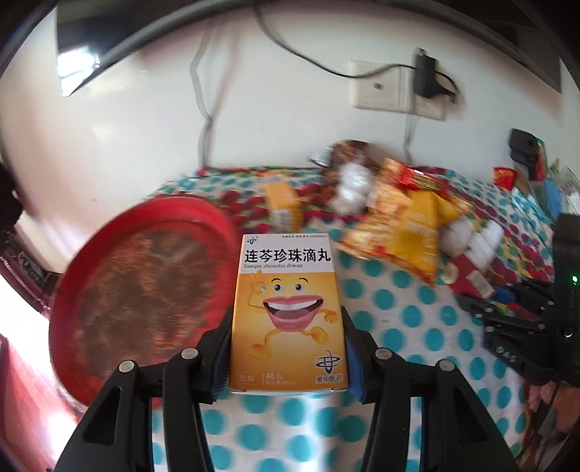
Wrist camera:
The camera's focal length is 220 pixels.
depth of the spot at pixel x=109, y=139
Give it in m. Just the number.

0.352

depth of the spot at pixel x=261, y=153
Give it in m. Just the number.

0.390

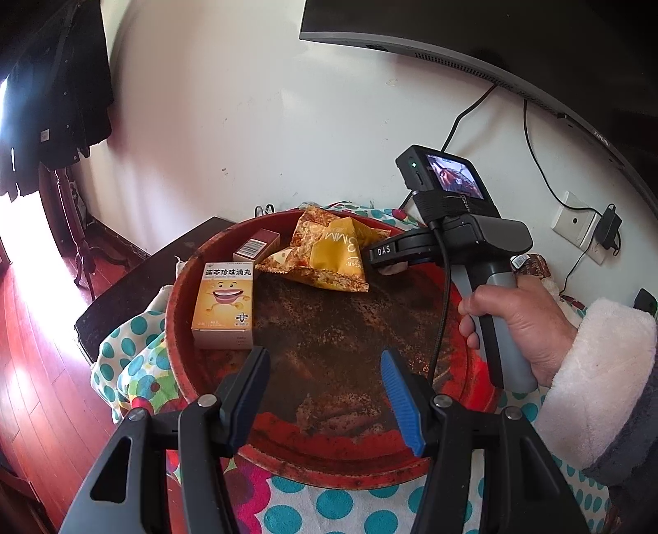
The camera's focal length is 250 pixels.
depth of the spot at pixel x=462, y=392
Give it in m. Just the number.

0.198

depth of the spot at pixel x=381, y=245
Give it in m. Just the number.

0.218

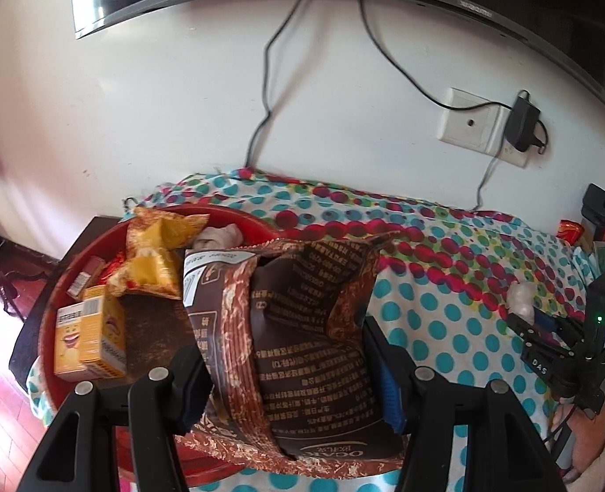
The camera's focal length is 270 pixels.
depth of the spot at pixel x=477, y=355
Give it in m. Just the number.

0.245

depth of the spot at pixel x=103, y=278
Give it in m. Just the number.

0.261

